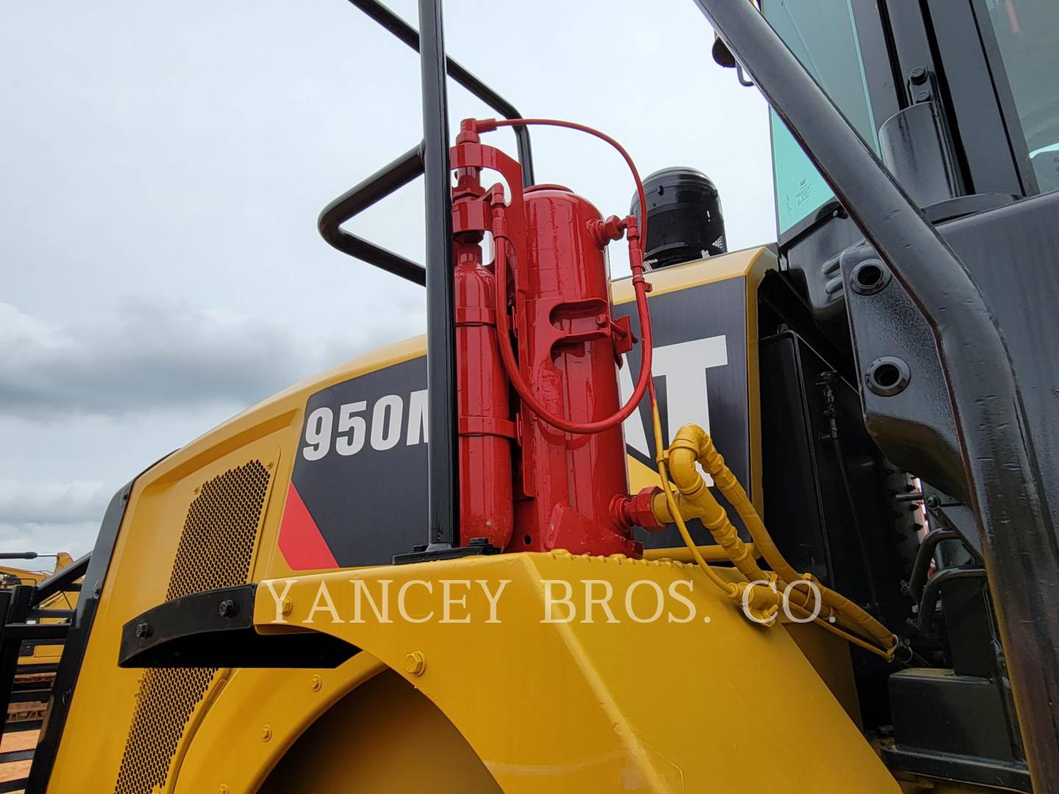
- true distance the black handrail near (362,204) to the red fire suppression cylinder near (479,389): 0.47 metres
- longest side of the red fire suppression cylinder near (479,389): 0.54 metres
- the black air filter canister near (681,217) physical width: 0.21 metres
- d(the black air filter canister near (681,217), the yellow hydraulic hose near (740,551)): 1.08 metres
